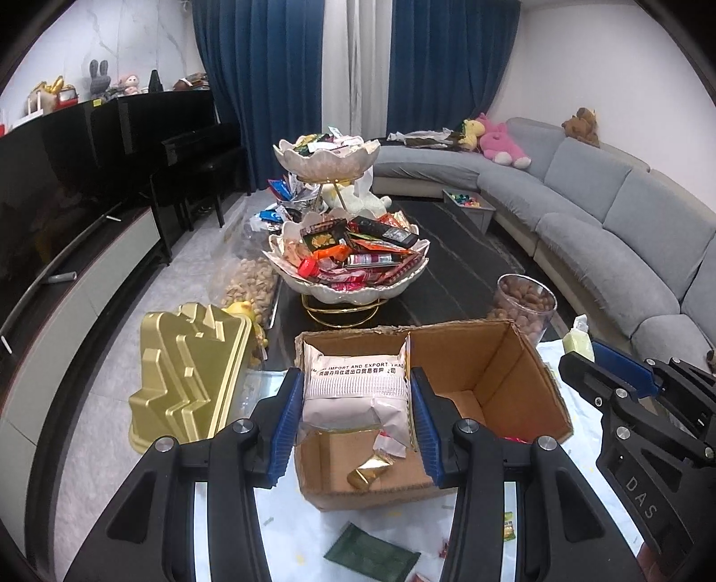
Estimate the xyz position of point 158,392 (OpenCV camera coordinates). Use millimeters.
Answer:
(-182, 82, 198)

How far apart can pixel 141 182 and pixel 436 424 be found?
5.756ft

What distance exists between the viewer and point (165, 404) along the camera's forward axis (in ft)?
0.64

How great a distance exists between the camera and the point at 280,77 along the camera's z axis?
5.449 feet

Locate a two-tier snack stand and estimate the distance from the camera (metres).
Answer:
(349, 264), 0.419 metres

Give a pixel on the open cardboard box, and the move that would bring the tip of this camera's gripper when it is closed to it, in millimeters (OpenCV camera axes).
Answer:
(527, 381), offset (185, 47, 114)

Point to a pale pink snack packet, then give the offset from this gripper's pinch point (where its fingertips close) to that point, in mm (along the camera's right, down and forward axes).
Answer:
[355, 396], offset (1, 1, -29)

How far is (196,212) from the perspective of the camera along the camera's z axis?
184.8cm

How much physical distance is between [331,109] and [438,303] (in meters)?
2.20

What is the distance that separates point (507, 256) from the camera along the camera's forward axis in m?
1.45

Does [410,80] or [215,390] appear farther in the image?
[410,80]

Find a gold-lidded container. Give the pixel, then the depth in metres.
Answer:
[188,372], 0.227 metres

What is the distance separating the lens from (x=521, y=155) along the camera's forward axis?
1.65 metres

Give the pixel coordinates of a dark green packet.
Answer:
[371,558]

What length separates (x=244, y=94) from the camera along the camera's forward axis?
172.6cm

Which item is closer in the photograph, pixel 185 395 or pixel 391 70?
pixel 185 395

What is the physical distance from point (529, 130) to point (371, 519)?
8.882 feet

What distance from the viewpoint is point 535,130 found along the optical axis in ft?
5.25

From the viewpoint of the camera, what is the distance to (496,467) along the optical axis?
0.05 metres

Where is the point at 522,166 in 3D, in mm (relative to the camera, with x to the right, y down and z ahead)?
(1330, -1087, 1682)

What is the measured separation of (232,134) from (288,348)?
226.3 centimetres

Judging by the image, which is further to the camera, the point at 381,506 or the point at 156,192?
the point at 156,192
